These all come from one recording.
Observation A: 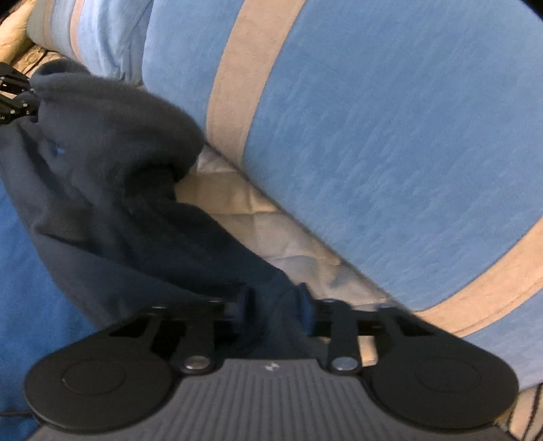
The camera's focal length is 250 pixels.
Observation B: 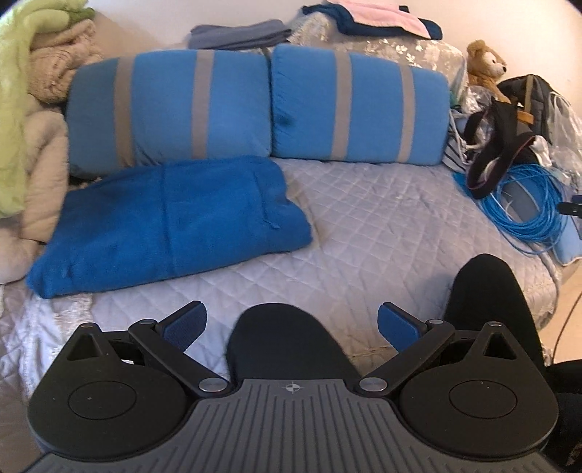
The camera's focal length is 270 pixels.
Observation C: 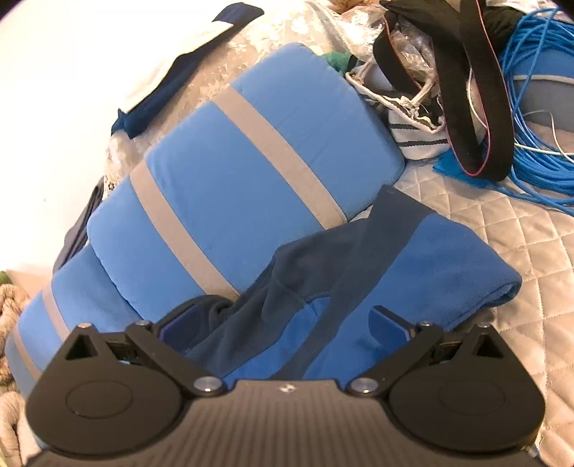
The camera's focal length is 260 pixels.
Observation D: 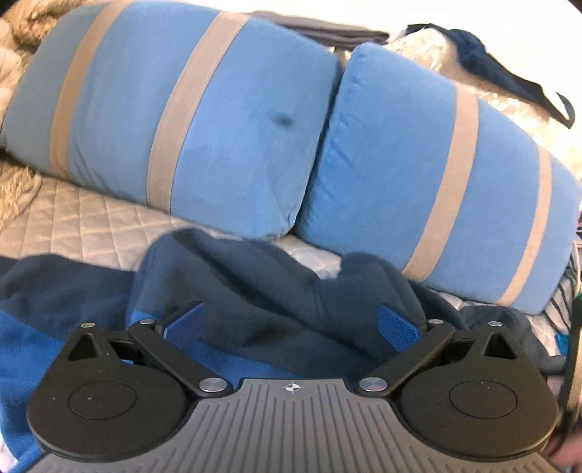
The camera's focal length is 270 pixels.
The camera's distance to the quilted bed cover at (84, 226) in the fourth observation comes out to 29 cm.
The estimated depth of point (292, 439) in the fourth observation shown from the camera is 4 cm.
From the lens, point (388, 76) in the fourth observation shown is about 32 cm away.
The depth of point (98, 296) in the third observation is 46 cm.
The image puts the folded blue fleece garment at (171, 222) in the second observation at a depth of 42 cm.
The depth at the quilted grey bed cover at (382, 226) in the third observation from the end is 59 cm.
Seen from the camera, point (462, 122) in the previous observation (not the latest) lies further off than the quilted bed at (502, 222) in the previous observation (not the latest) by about 7 cm.
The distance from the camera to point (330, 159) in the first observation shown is 15 cm.
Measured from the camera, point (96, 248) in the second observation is 35 cm away.
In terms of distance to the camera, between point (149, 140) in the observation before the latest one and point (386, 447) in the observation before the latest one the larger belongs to point (149, 140) in the observation before the latest one.
